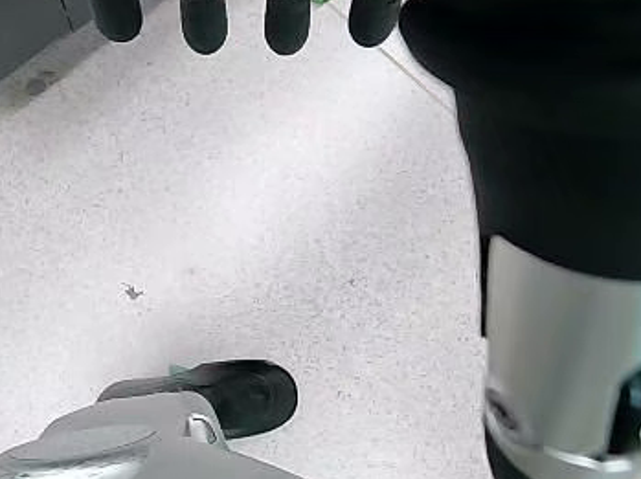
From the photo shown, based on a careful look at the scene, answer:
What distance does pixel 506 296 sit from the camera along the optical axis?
0.079 m

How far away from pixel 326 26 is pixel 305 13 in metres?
0.496

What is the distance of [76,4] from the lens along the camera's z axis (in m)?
0.496

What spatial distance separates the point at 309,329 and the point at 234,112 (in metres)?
0.241

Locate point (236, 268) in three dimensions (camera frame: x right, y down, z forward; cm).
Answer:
(-8.4, 2.9, 56.4)

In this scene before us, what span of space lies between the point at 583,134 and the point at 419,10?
0.074 ft

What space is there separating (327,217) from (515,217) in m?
0.525

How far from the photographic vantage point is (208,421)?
0.302 metres

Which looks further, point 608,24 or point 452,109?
point 452,109

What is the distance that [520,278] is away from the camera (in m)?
0.075

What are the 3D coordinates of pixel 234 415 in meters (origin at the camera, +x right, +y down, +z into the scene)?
(-0.076, 0.153, 0.502)

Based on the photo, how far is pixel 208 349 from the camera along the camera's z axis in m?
0.541

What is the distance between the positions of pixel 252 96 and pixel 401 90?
168mm

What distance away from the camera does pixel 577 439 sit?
0.272ft

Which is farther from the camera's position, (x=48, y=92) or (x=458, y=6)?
(x=48, y=92)

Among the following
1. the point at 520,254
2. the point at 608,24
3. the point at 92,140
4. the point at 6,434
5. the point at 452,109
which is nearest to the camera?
the point at 608,24

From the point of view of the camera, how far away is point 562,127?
0.197 feet

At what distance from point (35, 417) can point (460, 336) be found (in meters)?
0.405

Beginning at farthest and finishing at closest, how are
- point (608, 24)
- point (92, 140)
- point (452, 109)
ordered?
point (452, 109) → point (92, 140) → point (608, 24)

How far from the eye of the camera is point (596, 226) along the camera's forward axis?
0.066m

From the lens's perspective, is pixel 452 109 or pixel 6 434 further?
pixel 452 109

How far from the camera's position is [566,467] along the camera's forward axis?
8.6 centimetres

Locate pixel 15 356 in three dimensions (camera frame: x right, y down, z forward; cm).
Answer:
(-27.8, 10.7, 50.5)
